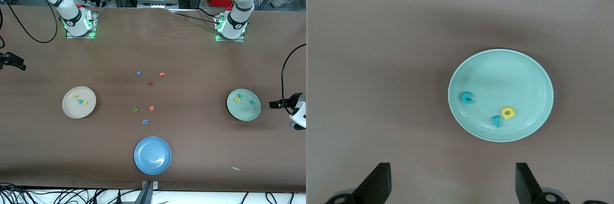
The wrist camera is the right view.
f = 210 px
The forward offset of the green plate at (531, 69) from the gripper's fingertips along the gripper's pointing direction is 23.5 cm.
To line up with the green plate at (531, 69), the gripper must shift right.
